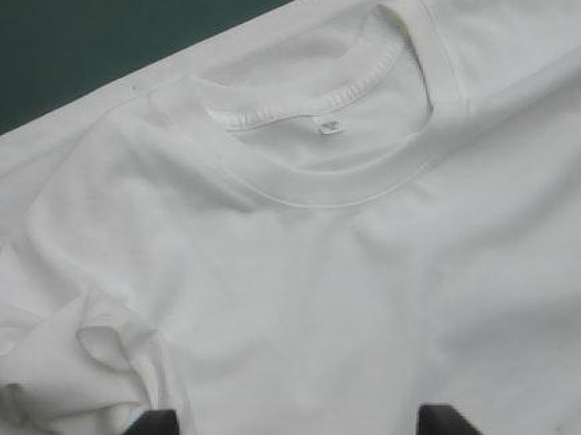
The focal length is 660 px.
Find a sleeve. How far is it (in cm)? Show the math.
Position in the image: (56, 347)
Edge pixels: (12, 237), (161, 353)
Size in pixels = √((161 − 12)² + (353 − 237)²) = 189 px
Physical size ≈ 9.7 cm
Distance = focal length × physical size / size in pixels = 660 × 9.7 / 189 = 33.9 cm
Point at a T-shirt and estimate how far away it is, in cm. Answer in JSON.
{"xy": [355, 242], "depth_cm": 37.6}
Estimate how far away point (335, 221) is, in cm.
37.6
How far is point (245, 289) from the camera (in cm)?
36.0
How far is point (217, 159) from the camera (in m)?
0.372
